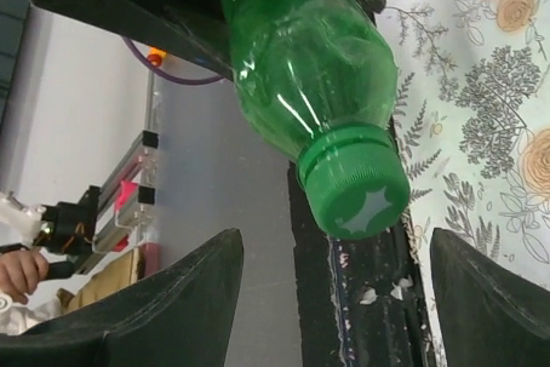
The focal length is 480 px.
Q: Which direction in the image, down or up, should the green cap at (353, 176) be moved toward the bottle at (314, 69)?
A: up
Q: Is the green cap at (353, 176) more than 7.2 cm in width? Return a boolean.
A: false
